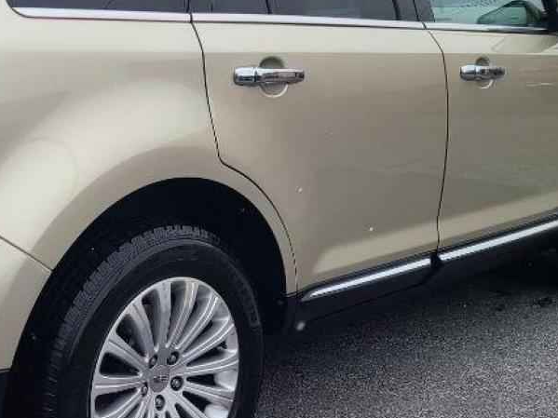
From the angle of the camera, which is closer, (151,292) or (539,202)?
(151,292)

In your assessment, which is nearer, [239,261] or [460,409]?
[239,261]

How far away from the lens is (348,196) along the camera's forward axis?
3.03 m

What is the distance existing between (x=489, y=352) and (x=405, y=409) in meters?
0.68

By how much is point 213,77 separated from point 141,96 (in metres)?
0.25

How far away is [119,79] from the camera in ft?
7.66

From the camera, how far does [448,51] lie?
11.2 ft

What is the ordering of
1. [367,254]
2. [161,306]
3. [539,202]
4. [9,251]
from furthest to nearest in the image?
[539,202] → [367,254] → [161,306] → [9,251]

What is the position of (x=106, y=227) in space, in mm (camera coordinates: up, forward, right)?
(-46, 2380, -425)

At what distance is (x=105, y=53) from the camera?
231 cm

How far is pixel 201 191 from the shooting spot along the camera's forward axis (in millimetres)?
2627

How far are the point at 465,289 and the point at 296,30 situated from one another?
221 cm

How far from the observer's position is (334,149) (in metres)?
2.94

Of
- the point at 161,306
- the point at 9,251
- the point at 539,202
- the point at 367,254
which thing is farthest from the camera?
the point at 539,202

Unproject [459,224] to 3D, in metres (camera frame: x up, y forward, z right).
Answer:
(-0.05, 3.56, 0.63)

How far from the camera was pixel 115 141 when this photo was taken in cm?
229

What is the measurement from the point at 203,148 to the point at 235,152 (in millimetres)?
121

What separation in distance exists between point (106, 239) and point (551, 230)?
2.25 meters

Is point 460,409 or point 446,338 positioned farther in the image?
point 446,338

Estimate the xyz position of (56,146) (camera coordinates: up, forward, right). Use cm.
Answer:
(14, 217, -51)

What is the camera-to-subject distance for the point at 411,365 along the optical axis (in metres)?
3.74

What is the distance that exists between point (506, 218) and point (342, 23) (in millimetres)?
1161

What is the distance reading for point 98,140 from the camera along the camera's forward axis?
7.42 ft
